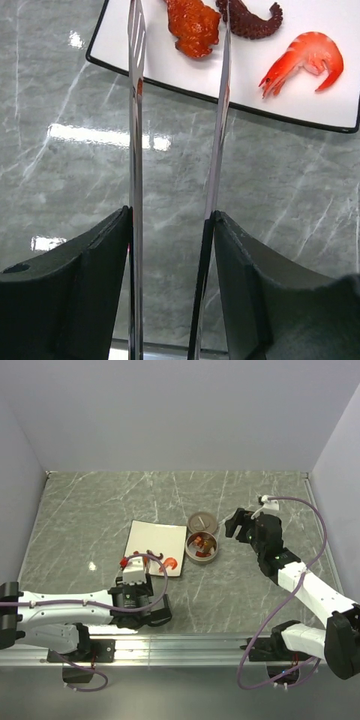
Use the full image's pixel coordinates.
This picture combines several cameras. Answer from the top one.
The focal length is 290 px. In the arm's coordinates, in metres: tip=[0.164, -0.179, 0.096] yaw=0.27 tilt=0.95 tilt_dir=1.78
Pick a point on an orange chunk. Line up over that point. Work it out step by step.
Orange chunk: at (195, 26)
Spot straight below the gripper: (167, 210)
Gap right in the picture ≈ 0.016 m
Gap up in the picture ≈ 0.134 m
Picture right, in the arm's axes = (cos(yaw), sin(yaw)) = (cos(0.27), sin(0.27)) = (0.964, 0.267)
Picture up, in the arm's axes = (-sin(yaw), cos(yaw)) = (-0.267, 0.964)
Move = gap right × picture right + gap up × picture up = 0.016 × (0.964, 0.267) + 0.134 × (-0.267, 0.964) = (-0.020, 0.133) m
New position = tip + move = (0.164, -0.179) + (-0.020, 0.133) = (0.144, -0.046) m
Distance to move = √((-0.020)² + 0.133²) = 0.134 m
Lined up already (within 0.02 m)? 0.134 ≥ 0.02, so no
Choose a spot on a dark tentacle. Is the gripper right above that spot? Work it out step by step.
Dark tentacle: at (248, 20)
Spot straight below the gripper: (167, 210)
Gap right in the picture ≈ 0.060 m
Gap up in the picture ≈ 0.149 m
Picture right, in the arm's axes = (cos(yaw), sin(yaw)) = (cos(0.27), sin(0.27)) = (0.964, 0.267)
Picture up, in the arm's axes = (-sin(yaw), cos(yaw)) = (-0.267, 0.964)
Move = gap right × picture right + gap up × picture up = 0.060 × (0.964, 0.267) + 0.149 × (-0.267, 0.964) = (0.018, 0.160) m
New position = tip + move = (0.164, -0.179) + (0.018, 0.160) = (0.182, -0.019) m
Distance to move = √(0.018² + 0.160²) = 0.161 m
Lined up (within 0.02 m)? 0.161 ≥ 0.02, so no
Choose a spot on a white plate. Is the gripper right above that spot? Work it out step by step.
White plate: at (304, 98)
Spot straight below the gripper: (167, 210)
Gap right in the picture ≈ 0.104 m
Gap up in the picture ≈ 0.088 m
Picture right, in the arm's axes = (cos(yaw), sin(yaw)) = (cos(0.27), sin(0.27)) = (0.964, 0.267)
Picture up, in the arm's axes = (-sin(yaw), cos(yaw)) = (-0.267, 0.964)
Move = gap right × picture right + gap up × picture up = 0.104 × (0.964, 0.267) + 0.088 × (-0.267, 0.964) = (0.077, 0.113) m
New position = tip + move = (0.164, -0.179) + (0.077, 0.113) = (0.241, -0.066) m
Distance to move = √(0.077² + 0.113²) = 0.137 m
Lined up (within 0.02 m)? 0.137 ≥ 0.02, so no
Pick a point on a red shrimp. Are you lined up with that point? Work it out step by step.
Red shrimp: at (304, 64)
Spot straight below the gripper: (167, 210)
Gap right in the picture ≈ 0.104 m
Gap up in the picture ≈ 0.116 m
Picture right, in the arm's axes = (cos(yaw), sin(yaw)) = (cos(0.27), sin(0.27)) = (0.964, 0.267)
Picture up, in the arm's axes = (-sin(yaw), cos(yaw)) = (-0.267, 0.964)
Move = gap right × picture right + gap up × picture up = 0.104 × (0.964, 0.267) + 0.116 × (-0.267, 0.964) = (0.069, 0.140) m
New position = tip + move = (0.164, -0.179) + (0.069, 0.140) = (0.233, -0.039) m
Distance to move = √(0.069² + 0.140²) = 0.156 m
Lined up (within 0.02 m)? 0.156 ≥ 0.02, so no
